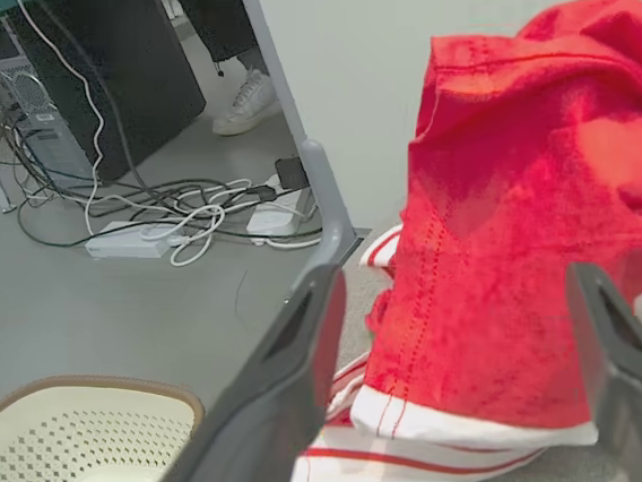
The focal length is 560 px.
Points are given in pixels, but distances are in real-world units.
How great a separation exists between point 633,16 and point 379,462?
0.602ft

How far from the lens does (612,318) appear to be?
8.1 centimetres

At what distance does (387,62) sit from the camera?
27.45 inches

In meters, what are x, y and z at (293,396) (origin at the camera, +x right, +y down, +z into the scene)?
(-0.003, 0.021, 0.082)

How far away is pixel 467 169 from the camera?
17.4cm

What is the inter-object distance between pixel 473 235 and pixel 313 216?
983mm

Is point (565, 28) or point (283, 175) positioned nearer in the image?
point (565, 28)

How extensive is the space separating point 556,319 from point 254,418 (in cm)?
9.9

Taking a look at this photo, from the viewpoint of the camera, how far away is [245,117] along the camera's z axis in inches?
62.59

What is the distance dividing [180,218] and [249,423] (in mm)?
1267

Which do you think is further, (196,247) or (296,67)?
(196,247)

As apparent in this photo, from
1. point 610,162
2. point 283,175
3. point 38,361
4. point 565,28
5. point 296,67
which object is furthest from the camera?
point 283,175

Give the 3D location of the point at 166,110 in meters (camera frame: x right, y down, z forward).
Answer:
(-0.415, -0.362, 1.671)

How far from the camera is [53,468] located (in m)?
0.809

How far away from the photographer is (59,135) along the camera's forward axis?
1.468 meters

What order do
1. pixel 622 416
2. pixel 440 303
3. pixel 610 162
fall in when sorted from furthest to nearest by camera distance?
pixel 440 303 → pixel 610 162 → pixel 622 416

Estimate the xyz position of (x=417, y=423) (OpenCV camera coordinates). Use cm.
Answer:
(3.0, 5.8, 18.0)

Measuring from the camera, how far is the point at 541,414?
0.159 metres

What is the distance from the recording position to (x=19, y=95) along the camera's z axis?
1.432 meters

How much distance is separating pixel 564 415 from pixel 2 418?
2.504ft

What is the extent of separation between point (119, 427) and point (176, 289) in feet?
1.267

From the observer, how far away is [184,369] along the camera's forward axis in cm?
92.5

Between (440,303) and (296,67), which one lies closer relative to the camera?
(440,303)
